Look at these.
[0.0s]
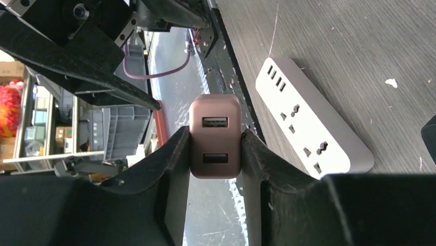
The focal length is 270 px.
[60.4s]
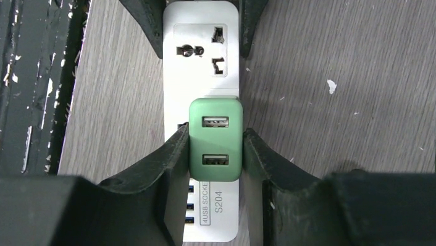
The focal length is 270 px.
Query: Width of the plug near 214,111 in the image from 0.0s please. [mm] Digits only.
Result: 24
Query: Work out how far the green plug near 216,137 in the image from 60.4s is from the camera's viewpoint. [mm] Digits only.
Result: 126
